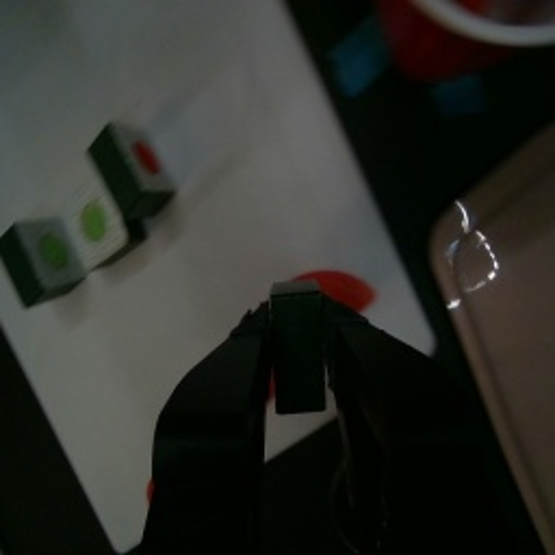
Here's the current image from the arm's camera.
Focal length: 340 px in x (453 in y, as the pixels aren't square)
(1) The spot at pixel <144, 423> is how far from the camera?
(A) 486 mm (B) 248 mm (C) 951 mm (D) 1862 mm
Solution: (B) 248 mm
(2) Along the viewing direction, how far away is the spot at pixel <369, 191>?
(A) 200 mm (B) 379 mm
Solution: (A) 200 mm
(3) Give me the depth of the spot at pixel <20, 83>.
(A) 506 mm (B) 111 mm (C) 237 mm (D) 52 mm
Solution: (C) 237 mm
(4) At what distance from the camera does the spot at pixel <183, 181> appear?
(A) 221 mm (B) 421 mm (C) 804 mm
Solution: (A) 221 mm
